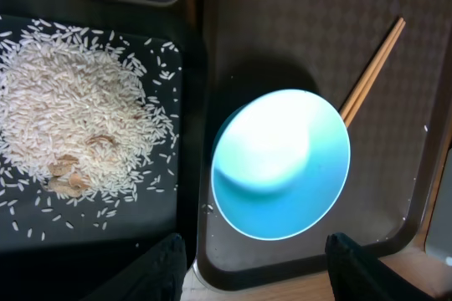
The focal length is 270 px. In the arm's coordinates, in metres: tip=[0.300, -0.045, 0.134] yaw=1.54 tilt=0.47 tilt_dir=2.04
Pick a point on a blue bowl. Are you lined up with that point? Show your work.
Blue bowl: at (282, 155)
Spot straight below the gripper: (183, 156)
Gap right in the image ≈ 0.090 m
Gap up in the image ≈ -0.007 m
Image right, in the arm's axes = (cos(yaw), sin(yaw)) = (cos(1.54), sin(1.54)) = (0.031, 1.000)
Image up, in the arm's axes = (-sin(yaw), cos(yaw)) = (-1.000, 0.031)
Move = gap right × image right + gap up × image up = 0.090 × (0.031, 1.000) + (-0.007) × (-1.000, 0.031) = (0.010, 0.090) m
Target = tip + move = (0.300, -0.045) + (0.010, 0.090) = (0.310, 0.045) m
Length of the move = √(0.010² + 0.090²) = 0.091 m
Lined up (within 0.02 m)? 0.091 ≥ 0.02, so no
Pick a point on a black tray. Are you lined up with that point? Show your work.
Black tray: at (57, 272)
Spot straight below the gripper: (183, 156)
Gap right in the image ≈ -0.095 m
Gap up in the image ≈ -0.078 m
Image right, in the arm's axes = (cos(yaw), sin(yaw)) = (cos(1.54), sin(1.54)) = (0.031, 1.000)
Image up, in the arm's axes = (-sin(yaw), cos(yaw)) = (-1.000, 0.031)
Move = gap right × image right + gap up × image up = -0.095 × (0.031, 1.000) + (-0.078) × (-1.000, 0.031) = (0.075, -0.097) m
Target = tip + move = (0.300, -0.045) + (0.075, -0.097) = (0.375, -0.142) m
Length of the move = √(0.075² + (-0.097)²) = 0.123 m
Lined up (within 0.02 m)? 0.123 ≥ 0.02, so no
